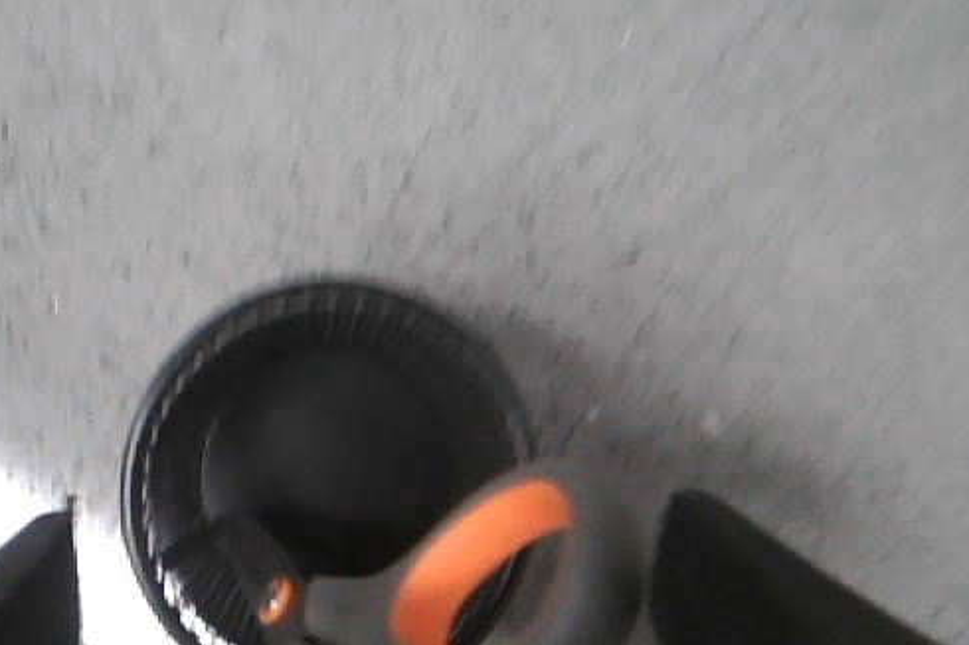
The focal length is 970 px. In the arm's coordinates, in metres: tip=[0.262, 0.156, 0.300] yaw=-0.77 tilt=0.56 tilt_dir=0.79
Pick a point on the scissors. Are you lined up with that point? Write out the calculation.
Scissors: at (382, 626)
Going straight down, the gripper lands at: (378, 561)
Offset right in the picture ≈ 0.000 m
Offset up in the picture ≈ -0.008 m
Picture right, in the arm's axes = (cos(yaw), sin(yaw)) = (cos(-0.77), sin(-0.77)) = (0.718, -0.696)
Picture up, in the arm's axes = (-sin(yaw), cos(yaw)) = (0.696, 0.718)
Move = offset right × picture right + offset up × picture up = 0.000 × (0.718, -0.696) + (-0.008) × (0.696, 0.718) = (-0.006, -0.006) m
New position = tip + move = (0.262, 0.156) + (-0.006, -0.006) = (0.256, 0.150) m
Distance to move = √((-0.006)² + (-0.006)²) = 0.008 m
Lined up (within 0.02 m)? 0.008 < 0.02, so yes
